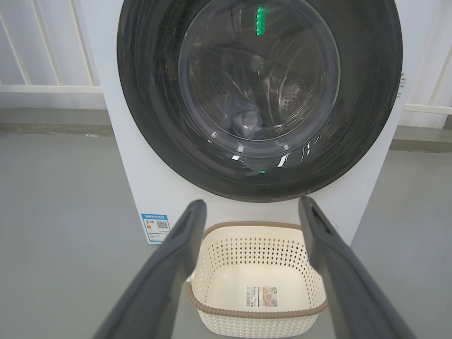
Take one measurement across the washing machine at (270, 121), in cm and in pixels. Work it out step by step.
Real size ≈ 55.4 cm
Opposite edges: (111, 121), (397, 121)
Apparent size = 397 - 111 = 286 px
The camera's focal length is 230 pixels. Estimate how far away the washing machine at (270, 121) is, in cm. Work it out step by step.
Depth = focal length * real size / apparent size = 230 * 55.4 / 286 = 44.6 cm
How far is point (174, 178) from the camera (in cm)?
50.6
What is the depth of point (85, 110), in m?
1.19
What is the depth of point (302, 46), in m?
0.39
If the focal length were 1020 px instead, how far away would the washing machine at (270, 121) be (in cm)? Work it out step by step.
Depth = focal length * real size / apparent size = 1020 * 55.4 / 286 = 197.6 cm
